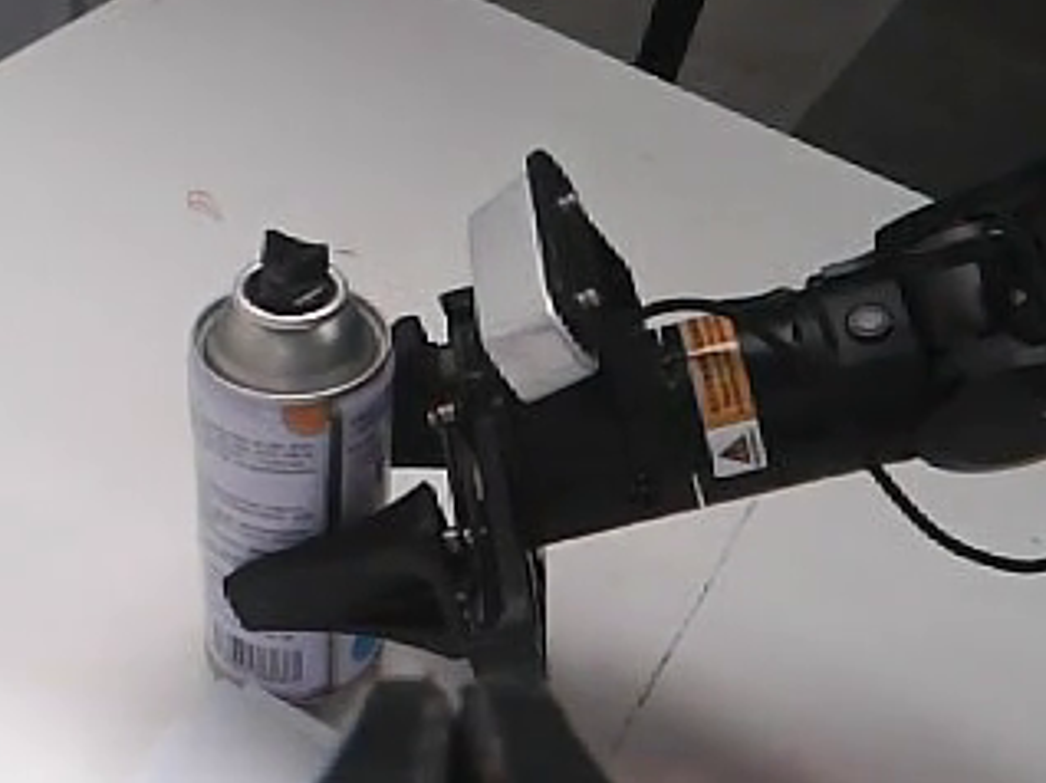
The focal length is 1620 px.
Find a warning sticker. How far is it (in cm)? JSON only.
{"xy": [718, 383], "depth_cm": 41.8}
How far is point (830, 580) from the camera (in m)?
0.632
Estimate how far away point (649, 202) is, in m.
0.808
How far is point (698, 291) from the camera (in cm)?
75.9
